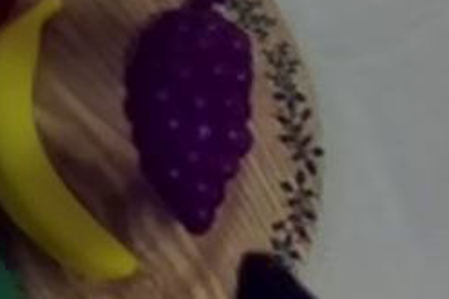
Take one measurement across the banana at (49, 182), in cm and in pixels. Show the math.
Real size: about 12.2 cm
Endpoints: (4, 25), (75, 269)
Apparent size = sqrt((75 - 4)^2 + (269 - 25)^2) = 254 px
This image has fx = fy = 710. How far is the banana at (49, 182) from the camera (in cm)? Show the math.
Distance = focal length * real size / apparent size = 710 * 12.2 / 254 = 34.1 cm
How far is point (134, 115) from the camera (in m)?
0.355
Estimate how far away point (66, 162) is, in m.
0.362
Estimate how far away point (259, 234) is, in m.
0.379
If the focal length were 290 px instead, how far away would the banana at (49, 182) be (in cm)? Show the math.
Distance = focal length * real size / apparent size = 290 * 12.2 / 254 = 13.9 cm
